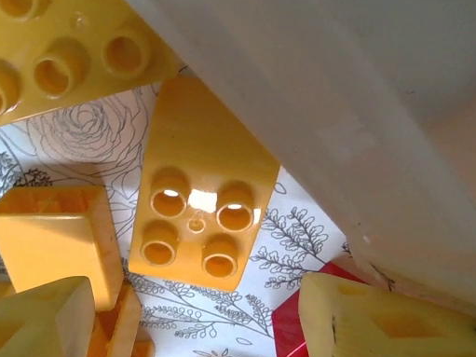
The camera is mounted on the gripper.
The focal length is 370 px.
Going left to right through the image, is the four-stud brick at (x=203, y=182) the first of the red brick at (x=290, y=322) and the four-stud brick at (x=203, y=182) you would count? Answer: yes
Which is nearer the left edge of the frame, the red brick at (x=290, y=322) or the four-stud brick at (x=203, y=182)? Answer: the four-stud brick
Rejecting the object shown lower in the frame, which of the four-stud brick at (x=203, y=182) or the red brick at (x=290, y=322) would be chosen? Answer: the four-stud brick
